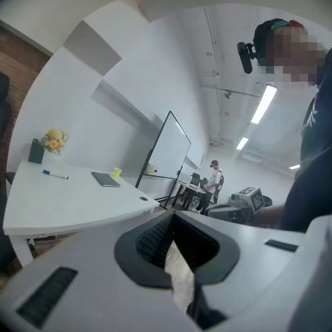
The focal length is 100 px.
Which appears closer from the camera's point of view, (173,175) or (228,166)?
(173,175)

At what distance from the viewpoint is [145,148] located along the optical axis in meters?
1.536

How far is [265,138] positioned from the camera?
2.812 m

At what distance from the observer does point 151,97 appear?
105.2cm

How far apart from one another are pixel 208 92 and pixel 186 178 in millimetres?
2368

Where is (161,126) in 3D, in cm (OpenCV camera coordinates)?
(-7.2, -56.5, 140.5)

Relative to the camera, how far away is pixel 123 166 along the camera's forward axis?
130.7cm

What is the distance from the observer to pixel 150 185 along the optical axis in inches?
80.25

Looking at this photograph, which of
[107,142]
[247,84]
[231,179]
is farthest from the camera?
[231,179]

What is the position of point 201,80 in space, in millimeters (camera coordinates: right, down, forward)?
(750, -1870, 1744)

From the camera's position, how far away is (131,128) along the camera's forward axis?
1.181m

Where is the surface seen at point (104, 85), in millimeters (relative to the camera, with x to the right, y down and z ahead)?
(-538, -685, 672)

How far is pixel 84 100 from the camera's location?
542 millimetres

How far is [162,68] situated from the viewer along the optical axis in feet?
3.174

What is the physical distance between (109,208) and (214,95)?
2978 mm

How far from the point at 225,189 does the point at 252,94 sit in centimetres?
419.8

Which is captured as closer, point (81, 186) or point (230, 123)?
point (81, 186)

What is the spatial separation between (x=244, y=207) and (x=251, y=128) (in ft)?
13.428

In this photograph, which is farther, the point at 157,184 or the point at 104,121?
the point at 157,184

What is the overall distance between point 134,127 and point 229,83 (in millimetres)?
2160

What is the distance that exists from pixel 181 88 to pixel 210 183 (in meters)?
2.294

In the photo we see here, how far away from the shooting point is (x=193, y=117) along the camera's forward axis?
2.265 m

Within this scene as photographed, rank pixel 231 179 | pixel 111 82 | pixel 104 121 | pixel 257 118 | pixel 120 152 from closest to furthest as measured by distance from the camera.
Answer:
pixel 111 82, pixel 104 121, pixel 120 152, pixel 257 118, pixel 231 179
